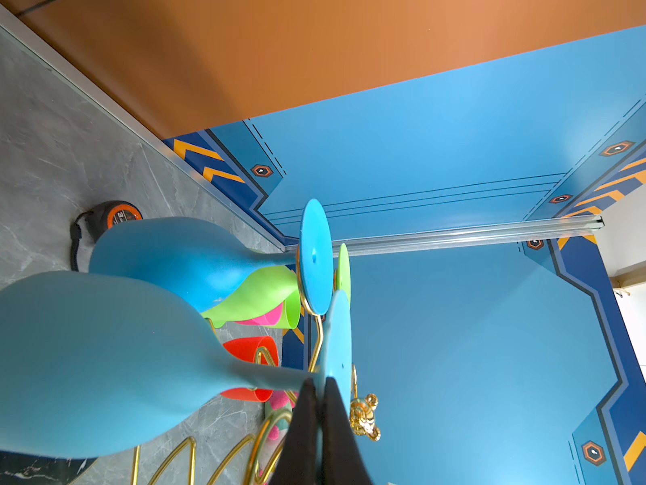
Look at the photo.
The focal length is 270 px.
camera to the surface at (185, 144) distance pls
Use a full sentence.

The photo places the surface at (185, 144) at a depth of 0.492 m.

Camera distance of the surface at (391, 263)? Use a full sentence.

In camera coordinates, the surface at (391, 263) has a depth of 0.923 m.

How far back from the lens is the surface at (146, 58)? Use a full sentence.

The camera is separated from the surface at (146, 58) by 0.343 m.

Please determine how far apart the surface at (391, 263) and the surface at (265, 243) are. Use a full sentence.

The surface at (391, 263) and the surface at (265, 243) sit about 0.426 m from each other.

Quick one: how much further out is the surface at (265, 243) than the surface at (65, 22)? Use a full sentence.

The surface at (265, 243) is farther from the camera than the surface at (65, 22) by 0.495 m.

